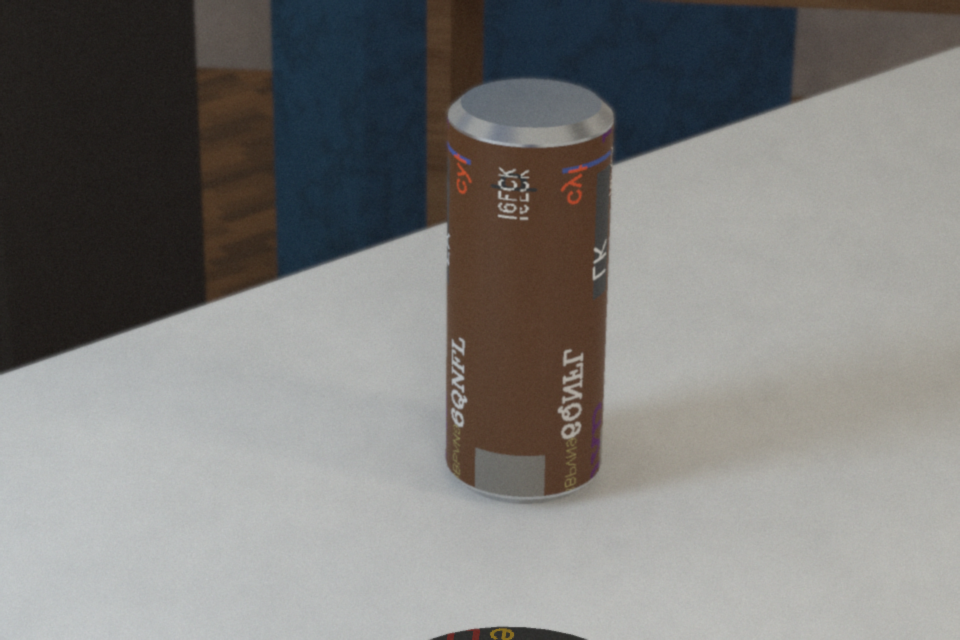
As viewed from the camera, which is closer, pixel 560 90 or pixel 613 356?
pixel 560 90

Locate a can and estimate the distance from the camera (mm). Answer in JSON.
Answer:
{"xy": [527, 287], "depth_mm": 769}

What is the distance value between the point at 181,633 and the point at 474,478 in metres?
0.121

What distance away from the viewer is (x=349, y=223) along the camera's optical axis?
2.469m

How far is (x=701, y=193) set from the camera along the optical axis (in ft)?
3.459

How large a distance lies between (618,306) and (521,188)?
20.2cm

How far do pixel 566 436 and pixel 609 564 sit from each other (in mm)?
48

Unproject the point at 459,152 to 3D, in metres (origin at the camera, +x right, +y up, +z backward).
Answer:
(-0.006, 0.053, -0.763)

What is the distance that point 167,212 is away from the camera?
2309 mm

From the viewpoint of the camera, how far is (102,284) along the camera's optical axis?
89.91 inches

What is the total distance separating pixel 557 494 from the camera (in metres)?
0.804

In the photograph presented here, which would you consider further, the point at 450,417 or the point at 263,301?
the point at 263,301

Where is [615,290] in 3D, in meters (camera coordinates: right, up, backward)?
(0.054, 0.012, -0.962)

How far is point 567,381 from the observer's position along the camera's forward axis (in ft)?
2.583

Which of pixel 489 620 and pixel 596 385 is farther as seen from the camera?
pixel 596 385

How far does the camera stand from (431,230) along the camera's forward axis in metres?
1.014

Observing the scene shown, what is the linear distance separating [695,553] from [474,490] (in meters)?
0.079

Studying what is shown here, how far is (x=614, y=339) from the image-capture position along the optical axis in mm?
922
